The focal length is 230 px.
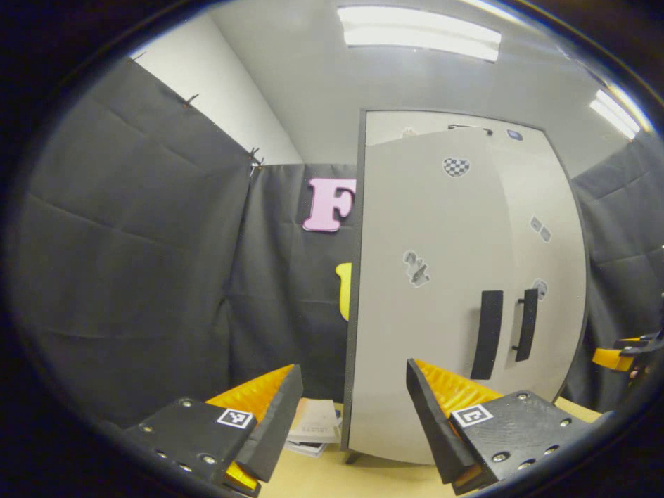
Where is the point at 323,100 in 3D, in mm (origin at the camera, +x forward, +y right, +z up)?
(1692, -111, 1599)

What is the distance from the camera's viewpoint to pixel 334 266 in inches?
41.16

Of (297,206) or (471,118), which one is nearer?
(471,118)

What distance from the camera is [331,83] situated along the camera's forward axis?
57.35 inches

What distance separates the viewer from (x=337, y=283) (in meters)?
1.022

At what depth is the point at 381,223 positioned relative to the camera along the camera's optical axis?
408 millimetres

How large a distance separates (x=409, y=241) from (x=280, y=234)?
2.749ft

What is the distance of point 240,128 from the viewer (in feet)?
4.626

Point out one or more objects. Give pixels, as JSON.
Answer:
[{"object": "cabinet", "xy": [459, 292]}]

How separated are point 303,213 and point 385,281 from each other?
83.3 cm

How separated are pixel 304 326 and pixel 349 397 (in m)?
0.630

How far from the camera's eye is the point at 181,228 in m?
0.781

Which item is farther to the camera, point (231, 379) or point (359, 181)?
point (231, 379)

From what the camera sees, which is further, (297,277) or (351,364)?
(297,277)

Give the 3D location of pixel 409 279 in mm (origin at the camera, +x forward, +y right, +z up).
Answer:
(355, 128, -58)

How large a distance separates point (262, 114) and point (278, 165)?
1.036 metres

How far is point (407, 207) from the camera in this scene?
1.252 feet

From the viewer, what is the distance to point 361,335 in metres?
0.383
